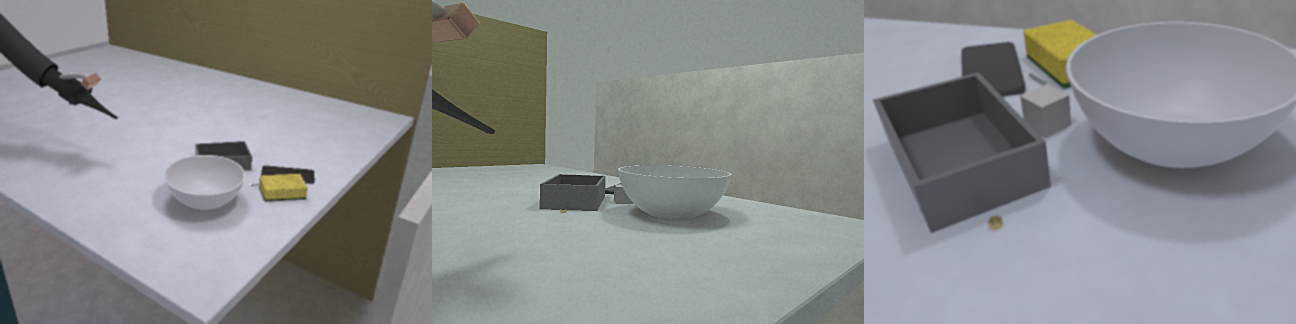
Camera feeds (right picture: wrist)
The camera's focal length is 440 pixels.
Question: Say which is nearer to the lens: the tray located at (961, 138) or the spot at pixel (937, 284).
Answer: the spot at pixel (937, 284)

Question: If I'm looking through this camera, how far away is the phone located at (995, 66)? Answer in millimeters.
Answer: 539 mm

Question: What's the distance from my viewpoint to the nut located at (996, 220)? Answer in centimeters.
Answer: 33 cm

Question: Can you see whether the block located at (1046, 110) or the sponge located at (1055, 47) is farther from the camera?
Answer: the sponge

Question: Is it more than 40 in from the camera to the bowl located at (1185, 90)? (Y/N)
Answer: N

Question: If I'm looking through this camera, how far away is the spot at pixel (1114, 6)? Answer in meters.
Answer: 0.87 m

